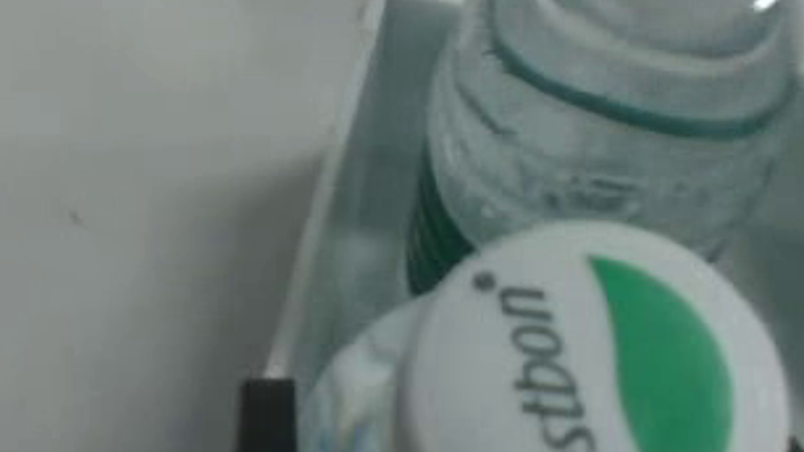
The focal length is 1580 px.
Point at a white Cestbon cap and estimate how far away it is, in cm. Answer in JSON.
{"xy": [592, 400], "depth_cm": 13.7}
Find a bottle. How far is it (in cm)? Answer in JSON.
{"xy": [616, 64], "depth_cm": 23.9}
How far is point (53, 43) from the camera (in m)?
0.429
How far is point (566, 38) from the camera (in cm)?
24.1
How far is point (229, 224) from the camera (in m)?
0.403
